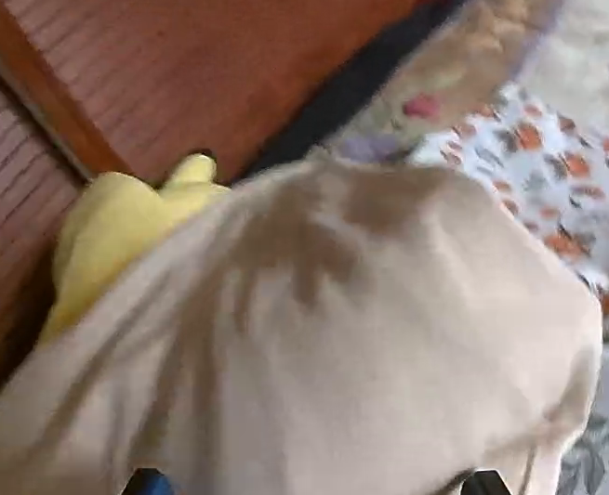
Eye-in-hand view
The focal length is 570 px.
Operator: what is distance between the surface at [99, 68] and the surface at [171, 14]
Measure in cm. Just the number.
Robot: 10.7
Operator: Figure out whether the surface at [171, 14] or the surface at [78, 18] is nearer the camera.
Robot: surface at [78, 18]
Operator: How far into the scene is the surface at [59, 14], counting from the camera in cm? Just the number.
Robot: 51.2
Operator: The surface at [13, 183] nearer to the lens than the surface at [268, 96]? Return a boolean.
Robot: true
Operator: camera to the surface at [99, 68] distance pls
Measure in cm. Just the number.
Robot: 56.4
